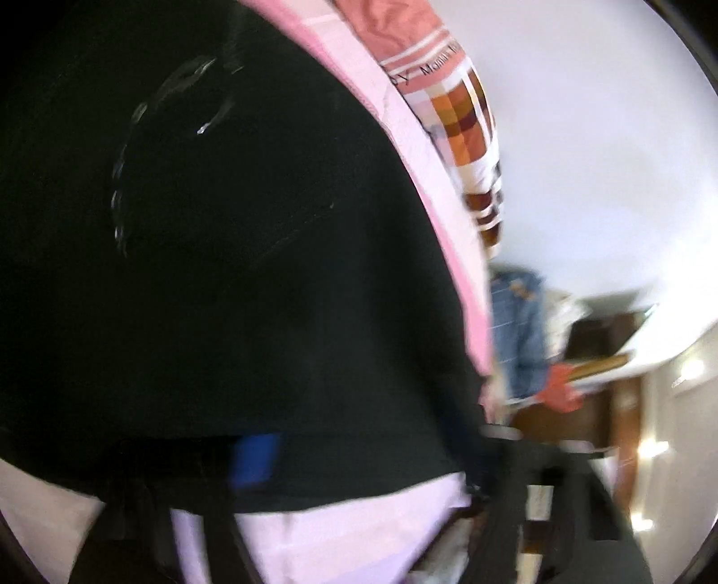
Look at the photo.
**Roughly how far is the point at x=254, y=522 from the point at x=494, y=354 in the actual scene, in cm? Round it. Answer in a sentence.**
The distance separating the point at x=254, y=522 and the point at x=494, y=354 is roughly 87 cm.

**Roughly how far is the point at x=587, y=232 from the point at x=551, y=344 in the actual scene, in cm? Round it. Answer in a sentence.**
The distance separating the point at x=587, y=232 and the point at x=551, y=344 is roughly 58 cm.

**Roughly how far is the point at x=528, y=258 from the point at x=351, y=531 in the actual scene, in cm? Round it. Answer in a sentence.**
The distance separating the point at x=528, y=258 and the point at x=351, y=531 is roughly 108 cm.

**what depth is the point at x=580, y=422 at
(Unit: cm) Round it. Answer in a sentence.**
Judging by eye, the point at x=580, y=422 is 245 cm from the camera.

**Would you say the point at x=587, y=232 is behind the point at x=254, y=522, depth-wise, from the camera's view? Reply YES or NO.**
YES

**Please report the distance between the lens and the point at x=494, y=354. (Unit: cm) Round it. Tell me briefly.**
The point at x=494, y=354 sits 82 cm from the camera.

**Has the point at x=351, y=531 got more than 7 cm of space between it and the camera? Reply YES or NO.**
YES

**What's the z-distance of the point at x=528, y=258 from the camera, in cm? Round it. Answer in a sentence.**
The point at x=528, y=258 lies at roughly 93 cm from the camera.

